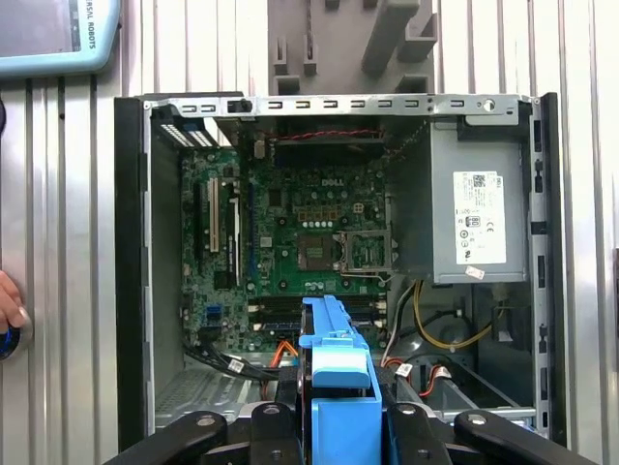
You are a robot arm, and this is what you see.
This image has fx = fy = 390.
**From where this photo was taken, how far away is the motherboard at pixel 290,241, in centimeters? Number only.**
45.9

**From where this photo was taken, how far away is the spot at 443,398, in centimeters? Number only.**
38.4

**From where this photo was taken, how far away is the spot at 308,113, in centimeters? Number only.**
30.5

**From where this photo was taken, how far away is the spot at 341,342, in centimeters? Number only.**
14.0

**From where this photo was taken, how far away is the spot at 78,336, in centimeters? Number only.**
47.3

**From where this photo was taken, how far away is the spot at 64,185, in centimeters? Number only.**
47.6

